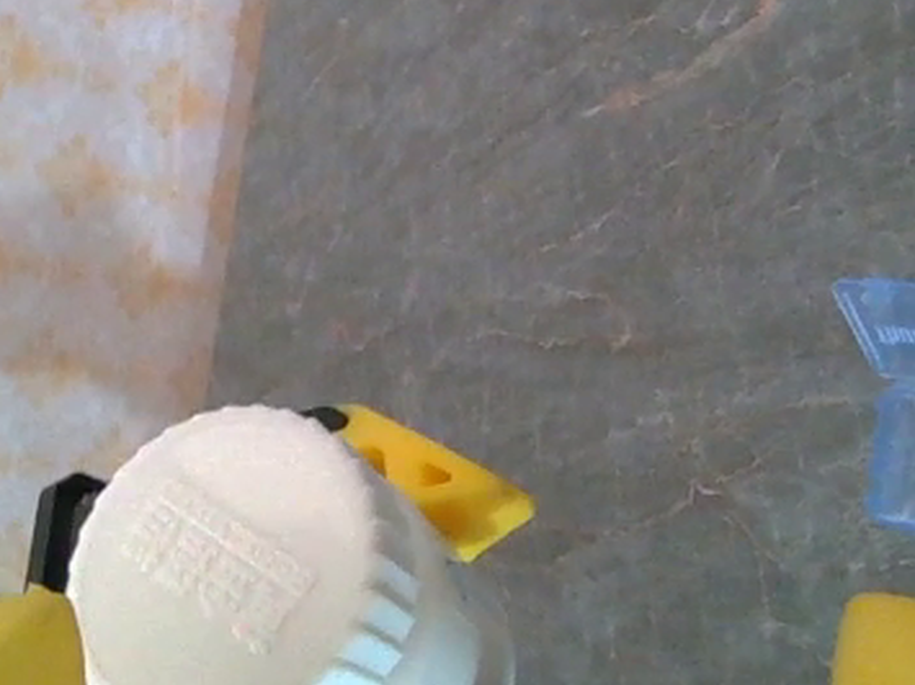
To drag the end lid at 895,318 toward the middle of the image, which side of it do you hold, right or left?
Answer: left
Looking at this photo, which side of the ribbed white cap at 243,575 holds the end lid, right or left?
Answer: right
Counting pixel columns from the left edge, does the ribbed white cap at 243,575 come after the middle column?
Answer: no
